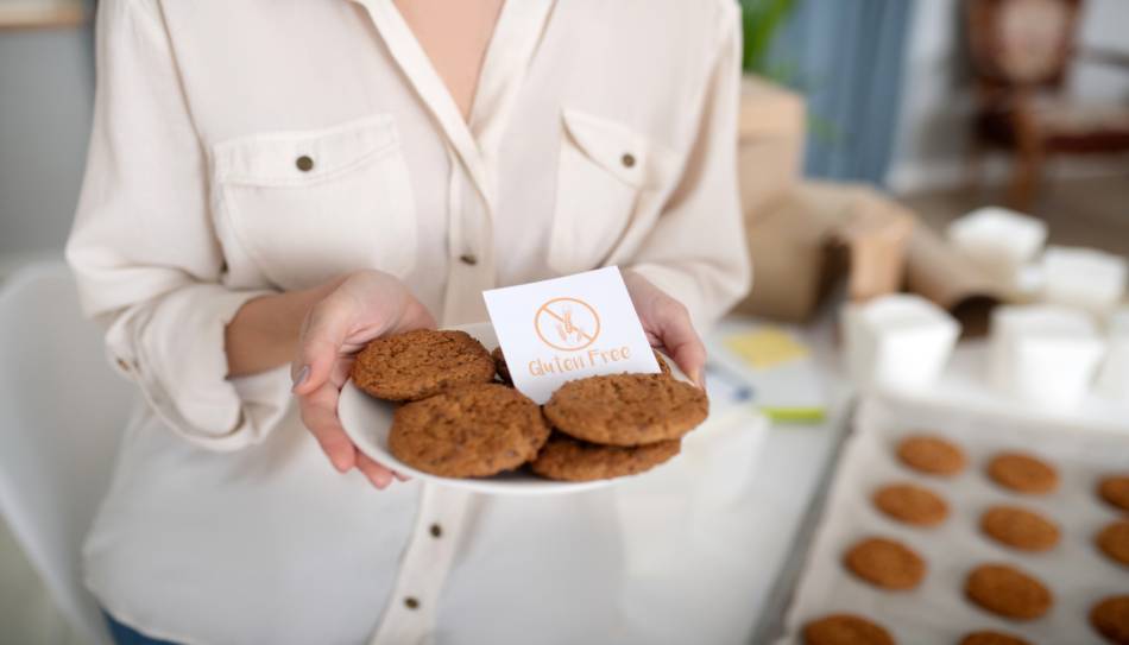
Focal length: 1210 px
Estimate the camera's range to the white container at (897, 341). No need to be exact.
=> Looks like 110 centimeters.
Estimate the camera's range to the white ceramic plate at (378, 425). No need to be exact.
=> Looks like 68 centimeters.
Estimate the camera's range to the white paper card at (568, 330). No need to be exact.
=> Looks like 69 centimeters.
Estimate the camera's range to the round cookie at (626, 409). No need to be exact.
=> Looks like 65 centimeters.
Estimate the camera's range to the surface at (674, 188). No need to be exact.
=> Looks like 92 centimeters.
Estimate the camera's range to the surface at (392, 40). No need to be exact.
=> Looks like 78 centimeters.
